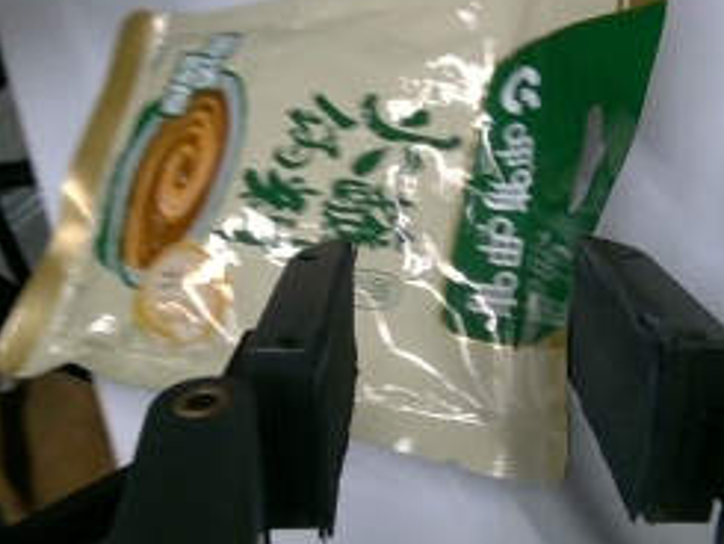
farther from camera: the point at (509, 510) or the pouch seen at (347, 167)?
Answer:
the pouch seen at (347, 167)
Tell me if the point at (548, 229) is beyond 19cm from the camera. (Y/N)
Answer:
N
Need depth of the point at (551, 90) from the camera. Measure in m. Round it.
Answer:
0.14m
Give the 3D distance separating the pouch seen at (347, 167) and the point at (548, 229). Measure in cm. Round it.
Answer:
5cm
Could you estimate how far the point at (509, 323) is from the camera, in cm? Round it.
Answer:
14cm
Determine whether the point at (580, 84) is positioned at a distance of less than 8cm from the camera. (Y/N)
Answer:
N
